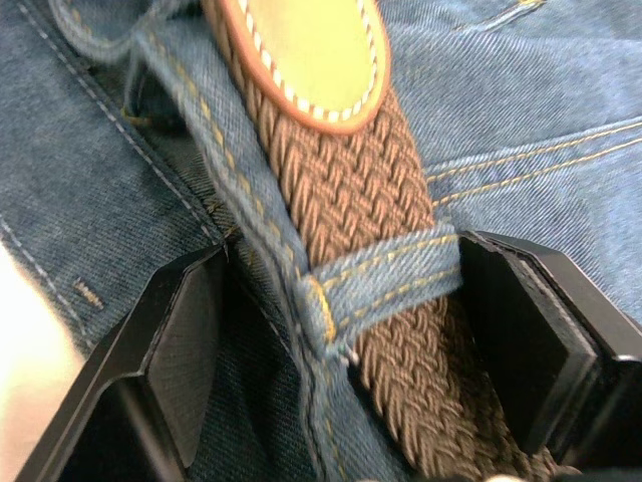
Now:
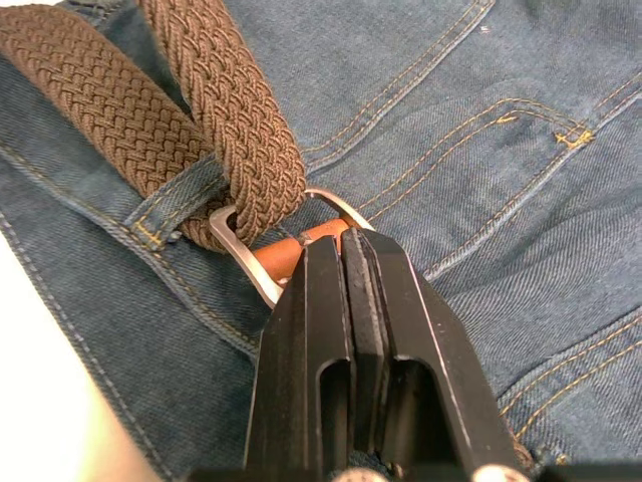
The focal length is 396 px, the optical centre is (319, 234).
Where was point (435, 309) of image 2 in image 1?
on the gripper
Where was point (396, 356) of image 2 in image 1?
on the gripper
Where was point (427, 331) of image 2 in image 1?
on the gripper
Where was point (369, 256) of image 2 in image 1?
on the gripper
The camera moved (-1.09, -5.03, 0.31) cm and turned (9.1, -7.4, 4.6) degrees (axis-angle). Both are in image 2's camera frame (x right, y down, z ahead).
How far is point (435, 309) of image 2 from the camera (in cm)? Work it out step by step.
In image 1: it moves with the camera, so can't triangulate
Depth ~ 6.6 cm
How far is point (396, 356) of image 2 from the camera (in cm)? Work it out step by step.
In image 1: it moves with the camera, so can't triangulate
Depth ~ 5.8 cm
